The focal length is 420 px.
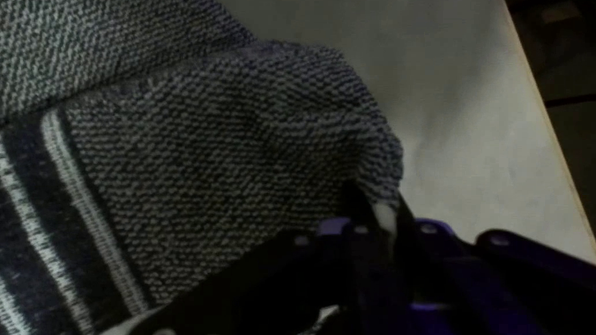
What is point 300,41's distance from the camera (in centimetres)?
26.3

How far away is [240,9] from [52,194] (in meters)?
0.14

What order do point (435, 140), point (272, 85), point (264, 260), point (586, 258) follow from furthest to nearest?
point (586, 258), point (435, 140), point (272, 85), point (264, 260)

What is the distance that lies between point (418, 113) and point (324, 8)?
104 mm

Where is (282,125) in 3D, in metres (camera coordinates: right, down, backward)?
(-0.007, -0.018, -0.176)

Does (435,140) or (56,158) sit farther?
(435,140)

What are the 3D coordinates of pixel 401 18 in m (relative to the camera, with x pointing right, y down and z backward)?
(0.072, -0.104, -0.294)

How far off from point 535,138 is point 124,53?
33.8 centimetres

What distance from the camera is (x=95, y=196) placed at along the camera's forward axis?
7.14 inches

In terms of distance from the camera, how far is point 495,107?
0.35 metres

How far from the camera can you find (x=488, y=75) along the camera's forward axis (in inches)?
13.33

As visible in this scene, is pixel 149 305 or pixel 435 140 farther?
pixel 435 140

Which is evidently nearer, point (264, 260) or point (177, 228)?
point (264, 260)

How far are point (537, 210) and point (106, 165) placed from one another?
36.6 cm

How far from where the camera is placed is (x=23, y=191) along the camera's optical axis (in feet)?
0.60

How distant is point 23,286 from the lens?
182 mm

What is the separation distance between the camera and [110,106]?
0.605 feet

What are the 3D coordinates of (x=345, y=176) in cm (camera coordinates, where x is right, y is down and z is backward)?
(1.9, 0.4, -17.2)

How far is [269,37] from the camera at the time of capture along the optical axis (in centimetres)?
25.3

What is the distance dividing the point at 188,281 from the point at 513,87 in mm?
306

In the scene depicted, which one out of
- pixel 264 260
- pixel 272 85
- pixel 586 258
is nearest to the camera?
pixel 264 260

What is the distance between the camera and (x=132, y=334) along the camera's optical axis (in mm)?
86
